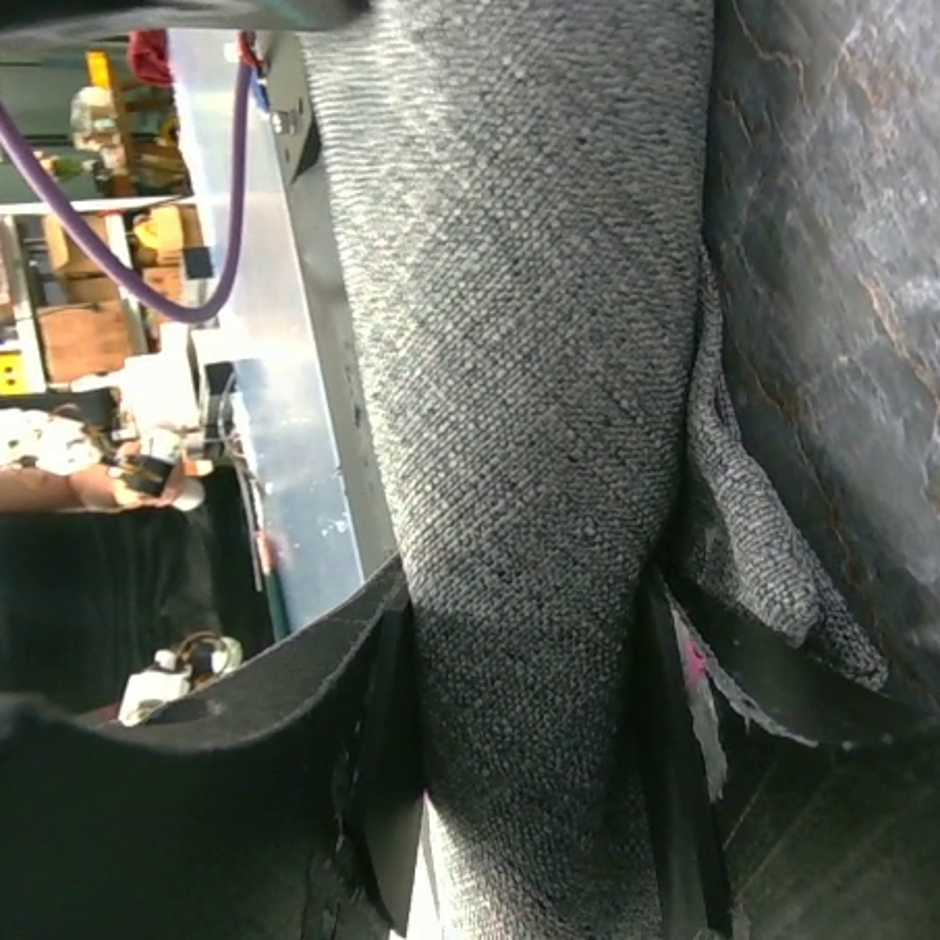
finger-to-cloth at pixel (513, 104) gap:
0.081 m
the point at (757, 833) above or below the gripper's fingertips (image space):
below
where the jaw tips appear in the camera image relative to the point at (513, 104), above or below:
below
